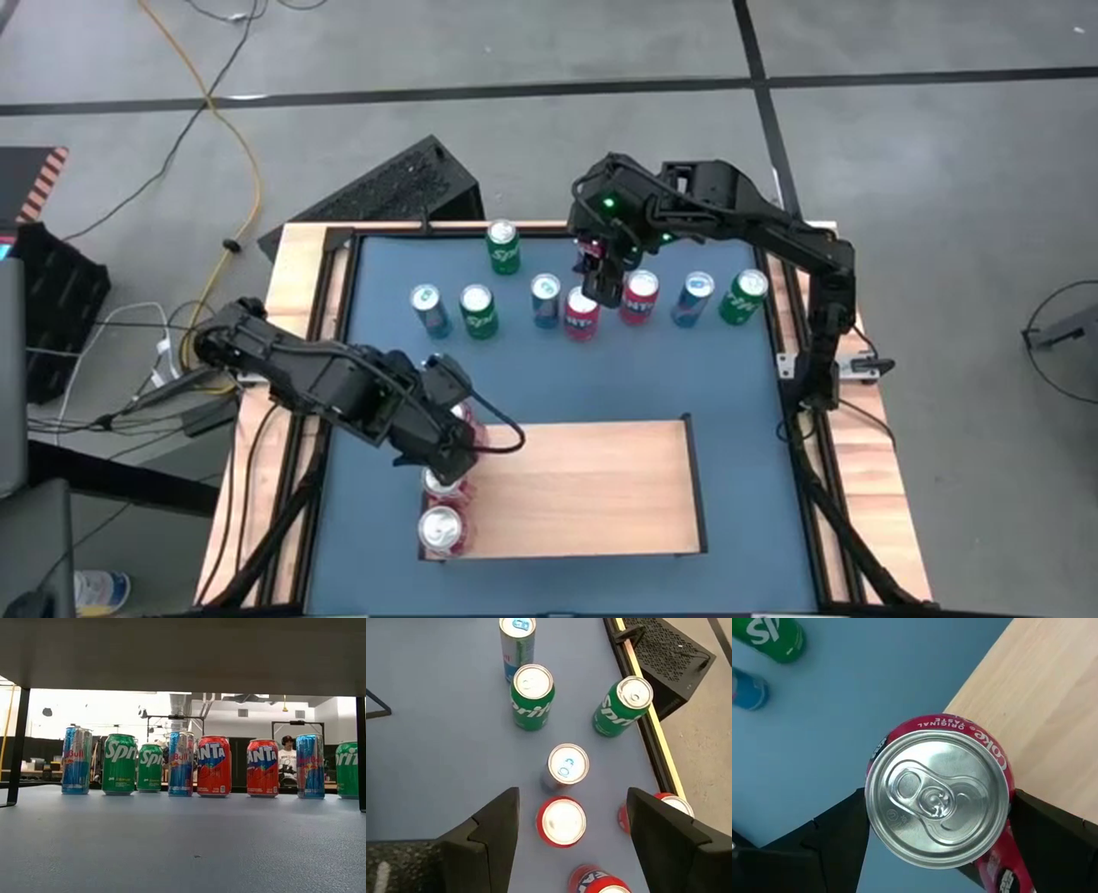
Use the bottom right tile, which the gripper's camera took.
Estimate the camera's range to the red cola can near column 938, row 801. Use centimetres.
9.8 centimetres
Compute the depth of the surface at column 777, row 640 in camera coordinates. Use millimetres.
297 millimetres
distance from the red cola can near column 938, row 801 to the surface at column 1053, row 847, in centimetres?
4.2 centimetres
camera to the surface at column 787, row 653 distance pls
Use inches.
12.7 inches
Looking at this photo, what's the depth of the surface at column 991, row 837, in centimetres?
9.6 centimetres
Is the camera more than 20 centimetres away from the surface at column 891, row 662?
Yes
